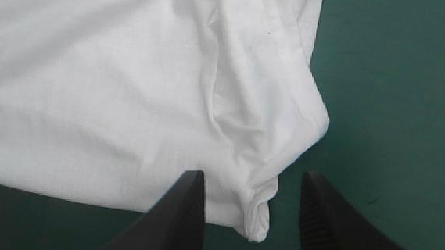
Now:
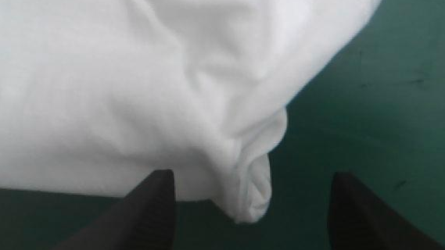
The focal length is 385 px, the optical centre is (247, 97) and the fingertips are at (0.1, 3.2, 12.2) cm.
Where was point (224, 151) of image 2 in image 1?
[246, 194]
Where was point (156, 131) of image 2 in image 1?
[217, 182]
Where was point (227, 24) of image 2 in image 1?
[252, 137]
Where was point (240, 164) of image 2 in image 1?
[253, 202]
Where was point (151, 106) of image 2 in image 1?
[216, 170]
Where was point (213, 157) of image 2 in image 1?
[241, 196]
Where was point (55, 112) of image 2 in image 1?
[170, 169]
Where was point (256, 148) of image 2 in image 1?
[262, 197]
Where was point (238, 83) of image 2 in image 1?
[255, 163]
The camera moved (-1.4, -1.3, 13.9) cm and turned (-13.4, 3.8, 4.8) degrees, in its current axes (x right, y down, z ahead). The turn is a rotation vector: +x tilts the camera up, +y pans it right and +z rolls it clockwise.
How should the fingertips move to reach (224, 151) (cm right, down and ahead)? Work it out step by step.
Match in image 1: (246, 194)
Lens distortion: small
With the camera's turn undone = (246, 194) rotated by (13.4, -3.8, -4.8) degrees = (225, 103)
Parallax in y = 103 - 151 = -48 px
Pixels from centre = 103 - 97 = 6 px
Depth = (focal length * move down - pixels from centre * move ahead) / parallax = (385 * (-1.3) - 6 * 13.9) / (-48) = (-500.5 - 83.4) / (-48) = -583.9 / (-48) = 12.2 cm
Right of the camera = (x - centre x) * depth / focal length = (224 - 247) * 12.2 / 385 = -0.7 cm
Down from the camera = (y - centre y) * depth / focal length = (151 - 97) * 12.2 / 385 = 1.7 cm
Offset = (right, down, depth) - fingertips = (-0.7, 1.7, 12.2) - (0.1, 3.2, 12.2) = (-0.8, -1.5, 0.0) cm
Between the fingers? maybe
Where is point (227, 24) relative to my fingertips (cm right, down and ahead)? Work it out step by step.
Match in image 1: (252, 137)
Lens distortion: too large to triangulate
Depth ~ 11.9 cm
Right of the camera = (x - centre x) * depth / focal length = (227 - 247) * 11.9 / 385 = -0.6 cm
Down from the camera = (y - centre y) * depth / focal length = (24 - 97) * 11.9 / 385 = -2.3 cm
Offset = (right, down, depth) - fingertips = (-0.6, -2.3, 11.9) - (0.1, 3.2, 12.2) = (-0.7, -5.5, -0.3) cm
Between the fingers? no
